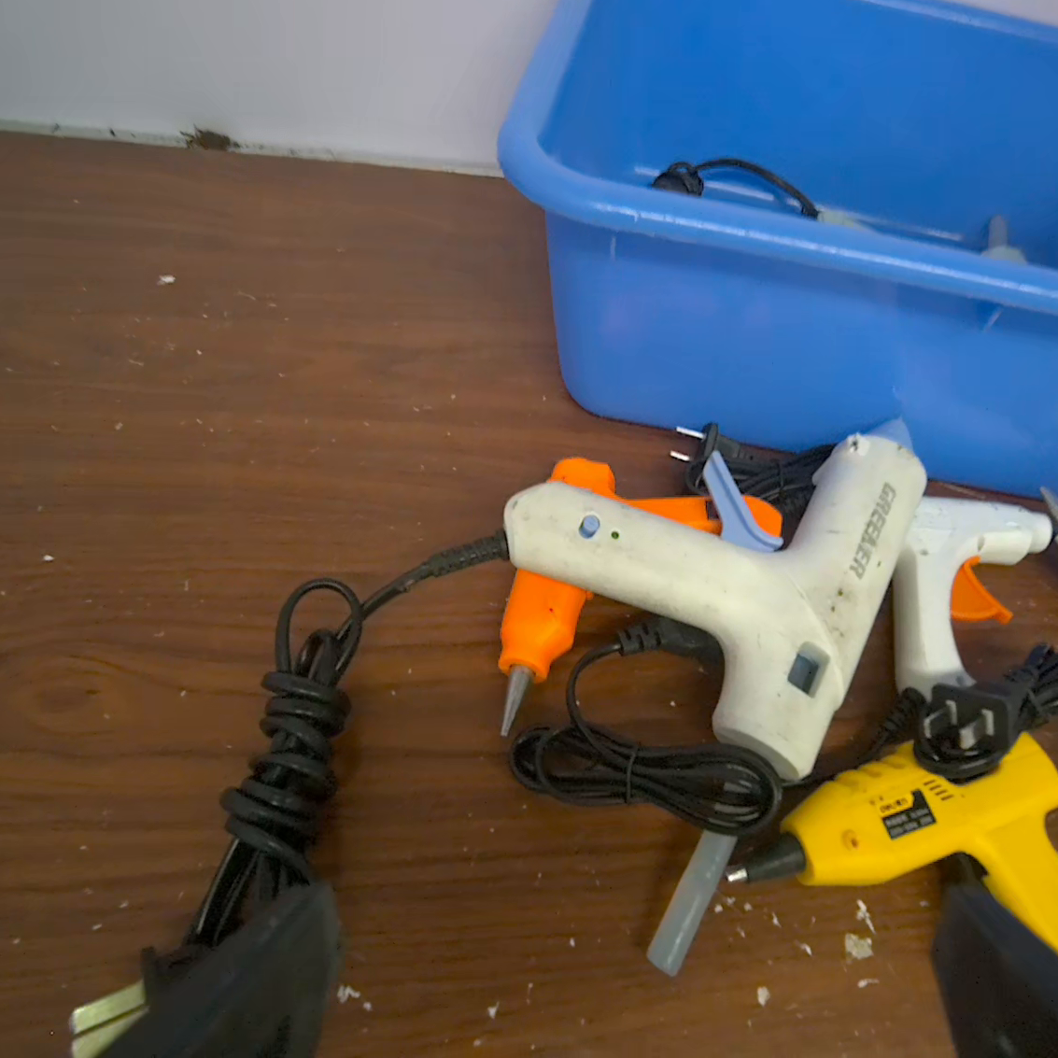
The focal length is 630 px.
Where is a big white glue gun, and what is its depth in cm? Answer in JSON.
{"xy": [786, 608], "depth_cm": 23.0}
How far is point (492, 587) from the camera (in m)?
0.27
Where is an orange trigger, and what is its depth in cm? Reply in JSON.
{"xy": [973, 604], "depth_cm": 29.0}
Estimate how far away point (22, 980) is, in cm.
18.2
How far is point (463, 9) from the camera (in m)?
0.41
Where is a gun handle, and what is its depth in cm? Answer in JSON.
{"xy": [1029, 881], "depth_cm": 21.4}
